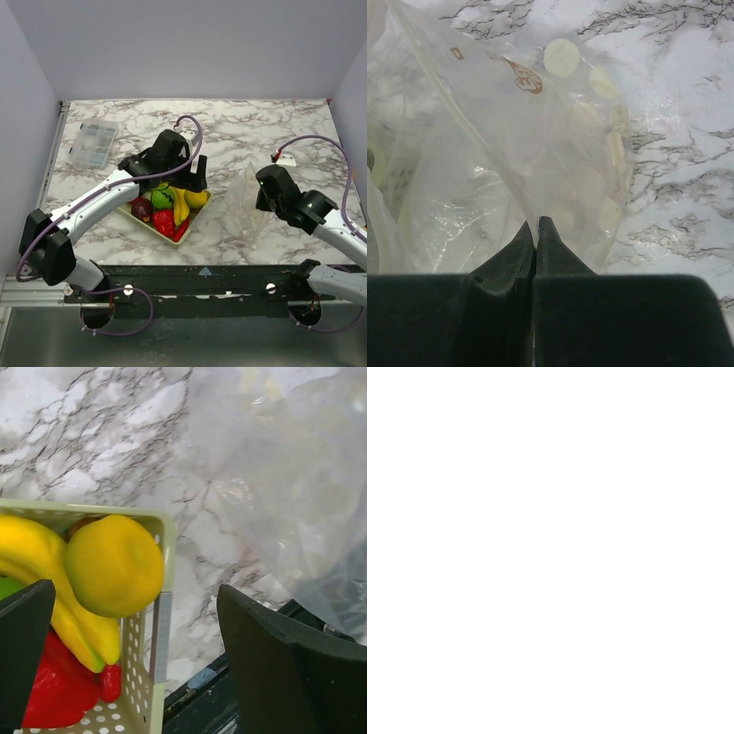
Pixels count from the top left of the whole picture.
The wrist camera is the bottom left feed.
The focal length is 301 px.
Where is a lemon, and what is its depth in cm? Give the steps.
Location: (115, 566)
Endpoints: (97, 520), (134, 613)
Size in pixels = √((134 - 97)² + (613 - 520)²) = 100 px
Actual size ≈ 6.8 cm
Distance from the camera = focal length · actual size / size in pixels = 301 · 6.8 / 100 = 20.5 cm
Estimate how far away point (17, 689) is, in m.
0.109
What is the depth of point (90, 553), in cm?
19.0
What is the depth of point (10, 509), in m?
0.202
